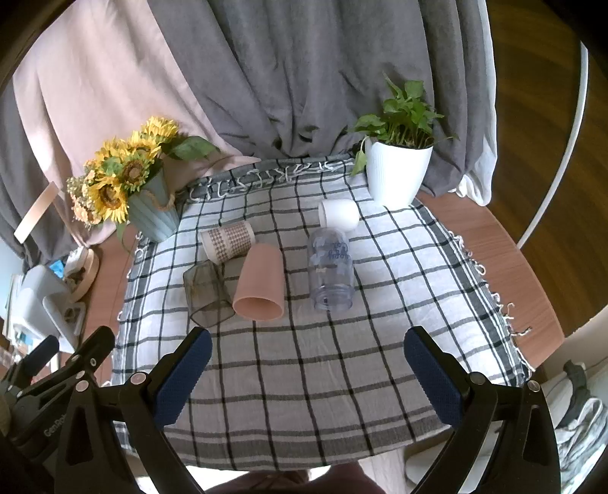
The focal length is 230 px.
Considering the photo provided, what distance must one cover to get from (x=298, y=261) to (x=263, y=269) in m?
0.09

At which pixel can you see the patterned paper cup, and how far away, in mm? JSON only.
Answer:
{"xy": [227, 243], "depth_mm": 392}

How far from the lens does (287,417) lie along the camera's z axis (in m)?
0.26

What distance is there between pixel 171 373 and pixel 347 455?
271mm

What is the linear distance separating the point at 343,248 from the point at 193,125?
0.45m

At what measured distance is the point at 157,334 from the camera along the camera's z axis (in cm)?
34.2

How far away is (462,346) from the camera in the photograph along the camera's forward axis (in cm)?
28.3

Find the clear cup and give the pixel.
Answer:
(330,272)

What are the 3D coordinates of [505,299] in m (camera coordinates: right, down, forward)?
(0.371, 0.072, 0.318)

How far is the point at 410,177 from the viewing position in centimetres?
40.4

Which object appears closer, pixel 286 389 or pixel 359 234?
pixel 286 389

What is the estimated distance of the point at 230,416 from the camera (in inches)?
10.23

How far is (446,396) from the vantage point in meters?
0.06

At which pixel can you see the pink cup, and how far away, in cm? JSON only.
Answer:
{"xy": [260, 283], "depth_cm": 31.7}

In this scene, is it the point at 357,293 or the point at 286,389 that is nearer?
the point at 286,389

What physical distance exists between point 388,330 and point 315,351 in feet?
0.36

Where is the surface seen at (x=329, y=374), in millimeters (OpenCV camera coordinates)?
(30, 153, 290)

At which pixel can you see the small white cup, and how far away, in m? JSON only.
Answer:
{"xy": [339, 213], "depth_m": 0.399}

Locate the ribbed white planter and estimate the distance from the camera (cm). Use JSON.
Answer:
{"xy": [399, 175], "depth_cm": 40.2}

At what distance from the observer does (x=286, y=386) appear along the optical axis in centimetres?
28.5

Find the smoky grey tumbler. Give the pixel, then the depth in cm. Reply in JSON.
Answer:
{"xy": [207, 294], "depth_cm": 32.4}

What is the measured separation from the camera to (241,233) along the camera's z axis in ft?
1.33

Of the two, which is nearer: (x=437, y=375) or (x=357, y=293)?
(x=437, y=375)
